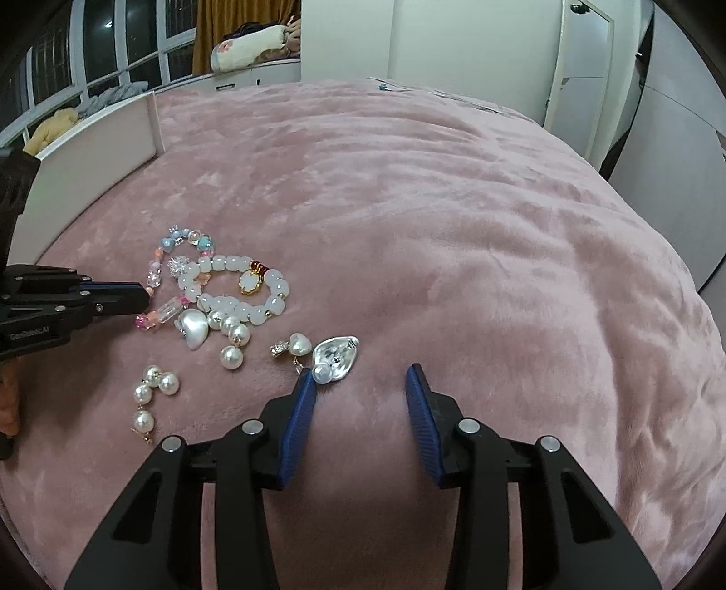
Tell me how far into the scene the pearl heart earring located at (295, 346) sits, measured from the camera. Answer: 12.5 centimetres.
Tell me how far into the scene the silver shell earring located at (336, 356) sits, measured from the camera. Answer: 12.3 centimetres.
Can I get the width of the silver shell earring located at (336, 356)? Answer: roughly 2.0 centimetres
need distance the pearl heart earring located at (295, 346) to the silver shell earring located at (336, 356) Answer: My estimate is 2.0 centimetres.
